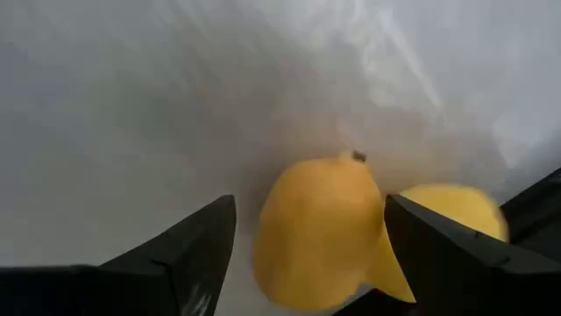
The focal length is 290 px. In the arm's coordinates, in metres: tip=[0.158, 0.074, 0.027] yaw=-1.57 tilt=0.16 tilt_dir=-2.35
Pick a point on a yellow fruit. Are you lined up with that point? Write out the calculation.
Yellow fruit: at (320, 233)
Going straight down, the gripper lands at: (310, 208)
Offset right in the picture ≈ 0.004 m
Offset up in the picture ≈ -0.009 m
Picture right, in the arm's axes = (cos(yaw), sin(yaw)) = (cos(-1.57), sin(-1.57)) = (0.001, -1.000)
Picture up, in the arm's axes = (-sin(yaw), cos(yaw)) = (1.000, 0.001)
Move = offset right * picture right + offset up * picture up = 0.004 * (0.001, -1.000) + (-0.009) * (1.000, 0.001) = (-0.009, -0.004) m
Target = tip + move = (0.158, 0.074) + (-0.009, -0.004) = (0.149, 0.070) m
Distance to move = sqrt((-0.009)^2 + (-0.004)^2) = 0.010 m
Lined up (within 0.02 m)? 0.010 < 0.02, so yes
